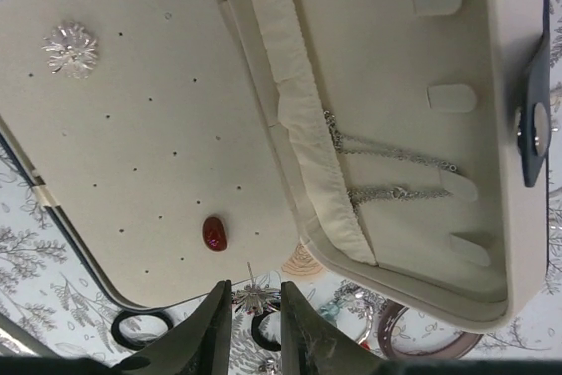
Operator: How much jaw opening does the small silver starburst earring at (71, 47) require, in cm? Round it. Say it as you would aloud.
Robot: Two centimetres.
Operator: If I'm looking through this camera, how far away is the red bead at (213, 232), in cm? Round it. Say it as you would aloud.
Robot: Nineteen centimetres.
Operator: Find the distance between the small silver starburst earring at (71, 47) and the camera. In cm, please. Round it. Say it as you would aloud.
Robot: Fifteen centimetres.
